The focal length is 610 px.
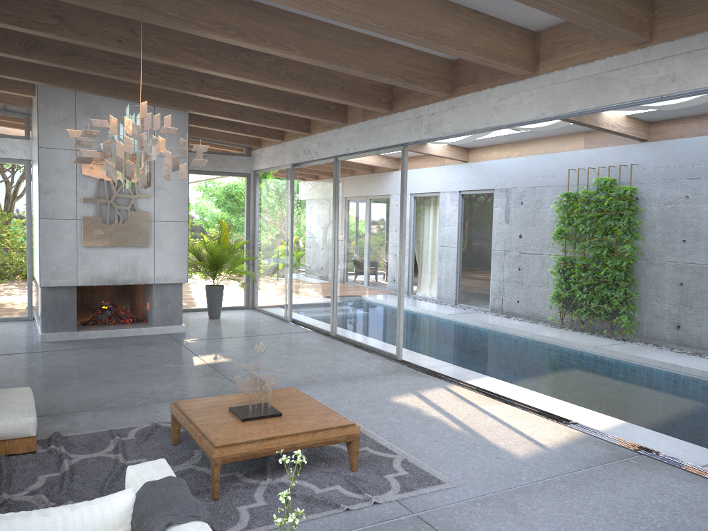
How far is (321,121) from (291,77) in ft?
5.54

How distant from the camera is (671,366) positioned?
7993 mm

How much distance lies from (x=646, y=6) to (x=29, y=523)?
16.1ft

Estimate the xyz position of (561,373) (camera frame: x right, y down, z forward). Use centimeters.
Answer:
(258, 134, 765)

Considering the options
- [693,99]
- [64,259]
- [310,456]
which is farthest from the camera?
[64,259]

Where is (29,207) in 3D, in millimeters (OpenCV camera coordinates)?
(-5399, -960, 10197)

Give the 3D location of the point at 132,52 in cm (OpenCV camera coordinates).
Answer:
(-220, -211, 609)

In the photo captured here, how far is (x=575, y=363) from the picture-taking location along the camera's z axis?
822cm

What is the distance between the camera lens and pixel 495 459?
4591mm

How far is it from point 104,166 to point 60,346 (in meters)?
5.05

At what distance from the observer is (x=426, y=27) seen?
4969 mm

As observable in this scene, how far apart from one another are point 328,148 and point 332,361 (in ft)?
10.8

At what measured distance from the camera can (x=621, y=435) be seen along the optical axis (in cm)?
520

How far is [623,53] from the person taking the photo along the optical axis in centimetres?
478

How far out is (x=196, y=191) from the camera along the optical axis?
1160cm

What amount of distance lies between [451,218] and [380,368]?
262 inches

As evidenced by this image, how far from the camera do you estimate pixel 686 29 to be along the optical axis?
4.33 m

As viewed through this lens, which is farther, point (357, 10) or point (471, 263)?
point (471, 263)

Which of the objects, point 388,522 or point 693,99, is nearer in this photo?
point 388,522

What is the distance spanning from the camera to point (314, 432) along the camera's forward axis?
4112 millimetres

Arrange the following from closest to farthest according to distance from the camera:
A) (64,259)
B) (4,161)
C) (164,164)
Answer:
(164,164)
(64,259)
(4,161)

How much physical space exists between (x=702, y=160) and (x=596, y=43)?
463 centimetres

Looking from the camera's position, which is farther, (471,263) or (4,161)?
(471,263)
